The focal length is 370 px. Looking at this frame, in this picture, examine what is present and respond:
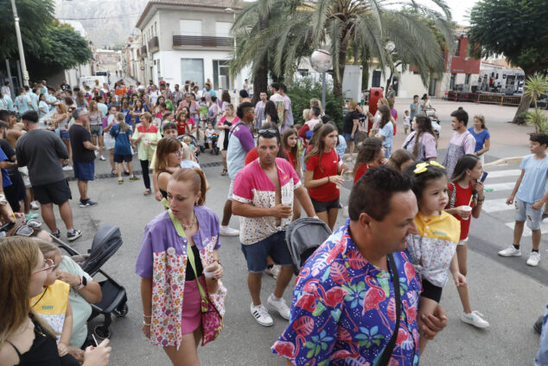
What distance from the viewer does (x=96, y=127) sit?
10719mm

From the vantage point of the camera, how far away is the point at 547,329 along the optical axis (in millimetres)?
2447

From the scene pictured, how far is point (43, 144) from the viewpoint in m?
5.29

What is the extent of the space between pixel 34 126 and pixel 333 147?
443 centimetres

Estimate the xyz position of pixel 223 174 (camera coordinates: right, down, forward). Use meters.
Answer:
(-1.30, -0.22, 9.38)

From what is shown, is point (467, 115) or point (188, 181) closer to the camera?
point (188, 181)

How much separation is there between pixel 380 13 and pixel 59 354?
443 inches

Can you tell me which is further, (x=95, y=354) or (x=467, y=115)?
(x=467, y=115)

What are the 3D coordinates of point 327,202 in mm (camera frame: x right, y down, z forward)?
(649, 232, 4473)

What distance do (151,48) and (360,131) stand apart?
29933 millimetres

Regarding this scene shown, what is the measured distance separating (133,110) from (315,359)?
1223 cm

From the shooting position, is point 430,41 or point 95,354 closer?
point 95,354

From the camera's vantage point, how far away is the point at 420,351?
2.15m

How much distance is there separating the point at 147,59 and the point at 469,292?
44.7 meters

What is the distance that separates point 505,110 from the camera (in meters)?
27.6

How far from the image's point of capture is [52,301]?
7.79 feet

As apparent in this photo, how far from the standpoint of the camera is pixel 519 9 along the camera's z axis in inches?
673

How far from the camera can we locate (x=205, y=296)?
247 centimetres

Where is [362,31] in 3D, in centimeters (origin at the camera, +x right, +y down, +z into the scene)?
(262, -448, 1084)

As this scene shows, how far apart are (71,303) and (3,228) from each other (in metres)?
1.45

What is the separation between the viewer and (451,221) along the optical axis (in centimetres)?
229

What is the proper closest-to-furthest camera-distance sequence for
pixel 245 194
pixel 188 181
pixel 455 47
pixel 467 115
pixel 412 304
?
pixel 412 304
pixel 188 181
pixel 245 194
pixel 467 115
pixel 455 47

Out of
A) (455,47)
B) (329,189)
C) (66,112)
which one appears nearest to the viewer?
(329,189)
